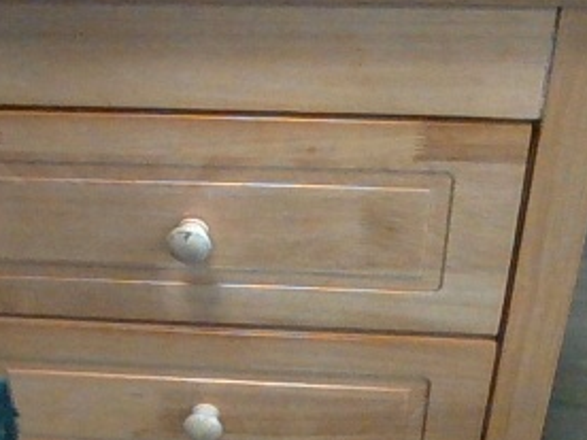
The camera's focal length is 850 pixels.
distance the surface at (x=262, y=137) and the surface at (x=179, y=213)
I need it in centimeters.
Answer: approximately 7.1 cm
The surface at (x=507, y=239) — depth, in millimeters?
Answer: approximately 488 mm
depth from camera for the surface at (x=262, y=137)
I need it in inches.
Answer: approximately 18.2 in
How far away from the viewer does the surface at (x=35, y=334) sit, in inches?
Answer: approximately 21.6 in
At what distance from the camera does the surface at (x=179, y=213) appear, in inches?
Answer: approximately 19.4 in
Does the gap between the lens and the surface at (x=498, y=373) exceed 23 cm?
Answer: yes
